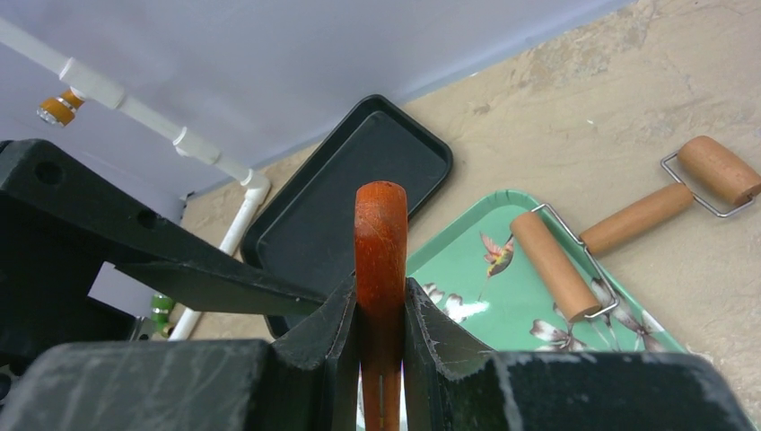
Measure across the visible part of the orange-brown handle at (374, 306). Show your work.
Actual size ~ 1.3 cm
Endpoints: (358, 306), (403, 306)
Size in the image = 403 - 358 = 45 px
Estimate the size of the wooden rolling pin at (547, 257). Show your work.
Actual size ~ 10.6 cm
Endpoints: (519, 215), (584, 314)
Size in the image = sqrt((584 - 519)**2 + (314 - 215)**2) = 118 px
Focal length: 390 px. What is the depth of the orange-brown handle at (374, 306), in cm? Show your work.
Distance from the camera = focal length * actual size / size in the image = 390 * 1.3 / 45 = 11.3 cm
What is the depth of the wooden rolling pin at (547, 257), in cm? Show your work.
Distance from the camera = focal length * actual size / size in the image = 390 * 10.6 / 118 = 35.0 cm
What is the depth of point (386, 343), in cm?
11.3
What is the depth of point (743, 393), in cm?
26.9
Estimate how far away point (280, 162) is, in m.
0.73
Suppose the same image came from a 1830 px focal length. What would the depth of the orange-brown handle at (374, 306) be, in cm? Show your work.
Distance from the camera = focal length * actual size / size in the image = 1830 * 1.3 / 45 = 52.9 cm
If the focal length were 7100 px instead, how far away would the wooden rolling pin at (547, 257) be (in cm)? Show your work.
Distance from the camera = focal length * actual size / size in the image = 7100 * 10.6 / 118 = 637.8 cm
